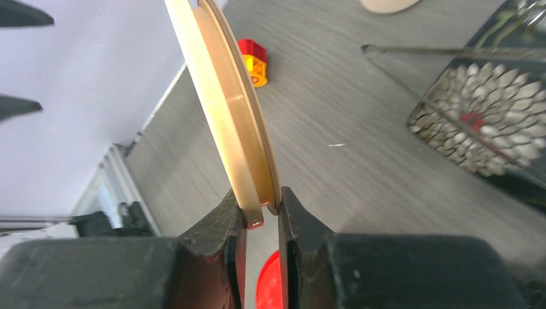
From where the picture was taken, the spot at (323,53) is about 46.2 cm away.
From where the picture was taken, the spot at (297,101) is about 47.2 cm away.
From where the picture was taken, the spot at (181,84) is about 65.8 cm away.
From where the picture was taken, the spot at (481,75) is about 32.5 cm away.
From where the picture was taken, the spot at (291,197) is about 12.0 cm away.
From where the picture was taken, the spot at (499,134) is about 30.6 cm away.
